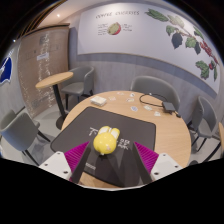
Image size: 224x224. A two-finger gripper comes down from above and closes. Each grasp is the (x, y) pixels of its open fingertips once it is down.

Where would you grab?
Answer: [[89, 100], [107, 102]]

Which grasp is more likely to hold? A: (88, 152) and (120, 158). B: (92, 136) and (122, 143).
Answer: B

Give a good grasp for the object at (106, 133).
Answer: [[93, 137], [120, 144]]

